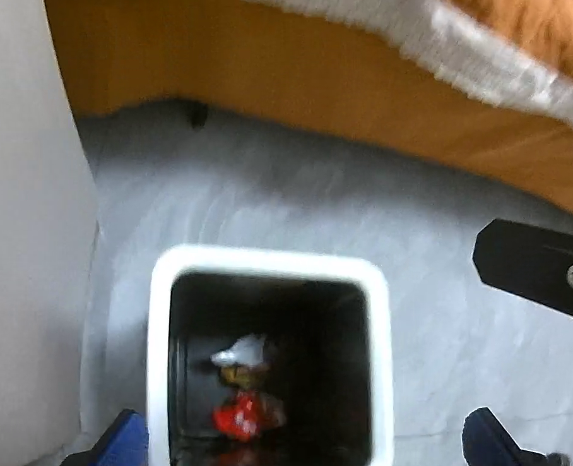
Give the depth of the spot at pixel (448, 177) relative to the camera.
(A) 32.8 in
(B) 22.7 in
A
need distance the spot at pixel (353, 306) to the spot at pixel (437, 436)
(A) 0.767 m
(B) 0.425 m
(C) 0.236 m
B
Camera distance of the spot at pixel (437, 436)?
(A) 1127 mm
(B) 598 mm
B
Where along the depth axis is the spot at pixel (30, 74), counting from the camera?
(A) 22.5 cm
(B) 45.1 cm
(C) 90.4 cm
A
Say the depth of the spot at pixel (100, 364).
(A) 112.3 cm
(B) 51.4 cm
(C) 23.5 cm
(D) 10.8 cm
B
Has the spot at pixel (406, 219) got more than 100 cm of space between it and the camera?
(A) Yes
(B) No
B
